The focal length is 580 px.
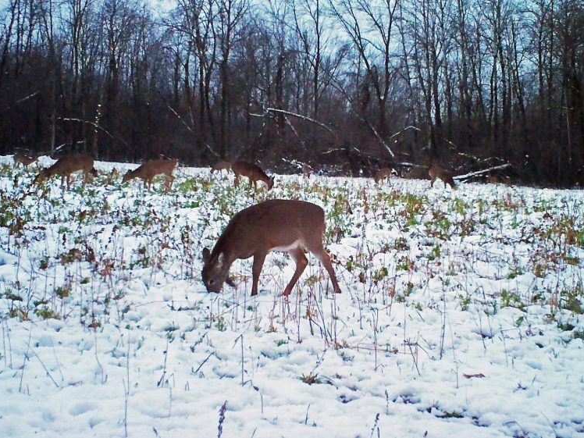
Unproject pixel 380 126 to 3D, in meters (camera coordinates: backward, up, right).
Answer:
(-33.26, 5.36, 5.12)

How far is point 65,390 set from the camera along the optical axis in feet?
13.4

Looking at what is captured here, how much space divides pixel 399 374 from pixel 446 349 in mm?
783

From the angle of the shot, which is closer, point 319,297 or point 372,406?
point 372,406

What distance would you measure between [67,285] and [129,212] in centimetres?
452

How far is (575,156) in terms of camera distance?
3076 cm

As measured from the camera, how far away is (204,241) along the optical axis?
9227 mm

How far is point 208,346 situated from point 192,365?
0.45 metres

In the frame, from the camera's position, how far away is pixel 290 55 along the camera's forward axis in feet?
122

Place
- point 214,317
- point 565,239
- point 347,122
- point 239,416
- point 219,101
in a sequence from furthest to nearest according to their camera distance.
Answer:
point 219,101, point 347,122, point 565,239, point 214,317, point 239,416

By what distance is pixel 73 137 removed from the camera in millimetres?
37707

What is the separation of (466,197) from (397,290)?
1054cm

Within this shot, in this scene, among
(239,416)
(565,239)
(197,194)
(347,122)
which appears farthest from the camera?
(347,122)

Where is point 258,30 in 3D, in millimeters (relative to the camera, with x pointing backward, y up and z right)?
(-36553, 11859, -2131)

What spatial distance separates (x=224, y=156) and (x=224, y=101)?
11.1 feet

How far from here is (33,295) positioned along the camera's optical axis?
20.4 feet

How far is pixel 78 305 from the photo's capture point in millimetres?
6080

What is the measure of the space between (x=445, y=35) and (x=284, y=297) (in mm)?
31006

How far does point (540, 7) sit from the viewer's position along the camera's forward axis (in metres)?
30.7

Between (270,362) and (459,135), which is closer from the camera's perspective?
(270,362)

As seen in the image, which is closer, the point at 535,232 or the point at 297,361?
the point at 297,361

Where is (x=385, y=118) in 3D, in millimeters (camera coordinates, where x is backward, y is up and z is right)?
(-34156, 5972, 5537)

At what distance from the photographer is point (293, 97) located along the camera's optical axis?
1595 inches
